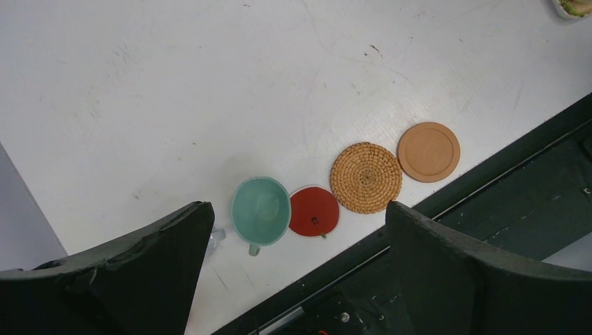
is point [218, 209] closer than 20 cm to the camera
no
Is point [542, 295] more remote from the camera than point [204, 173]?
no
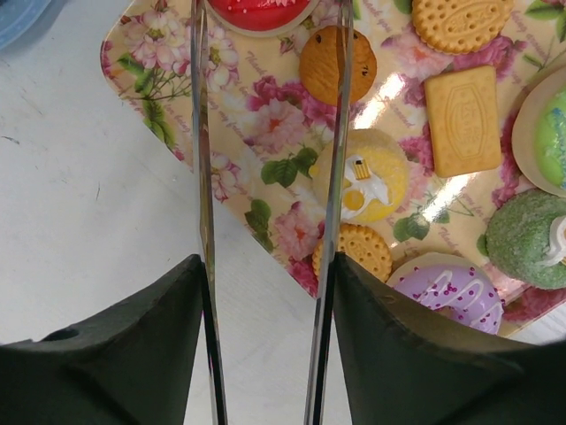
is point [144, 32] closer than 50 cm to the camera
yes
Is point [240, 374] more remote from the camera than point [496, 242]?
yes
